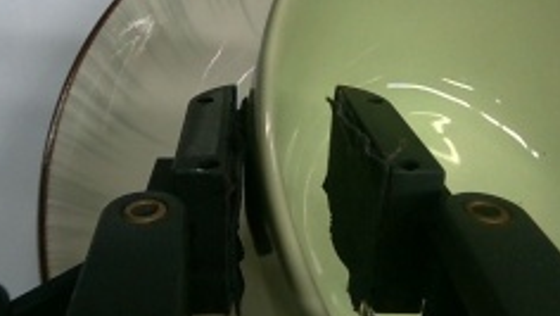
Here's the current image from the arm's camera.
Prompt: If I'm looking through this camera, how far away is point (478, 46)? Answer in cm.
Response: About 15.9 centimeters

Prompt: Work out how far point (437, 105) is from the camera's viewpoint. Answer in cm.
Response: About 16.6 centimeters

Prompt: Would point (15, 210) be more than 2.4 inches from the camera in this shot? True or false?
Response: True

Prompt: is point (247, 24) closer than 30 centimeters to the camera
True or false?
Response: True

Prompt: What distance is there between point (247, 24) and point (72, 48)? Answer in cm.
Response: About 5.1 centimeters

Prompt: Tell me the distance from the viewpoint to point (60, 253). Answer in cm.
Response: About 10.0 centimeters

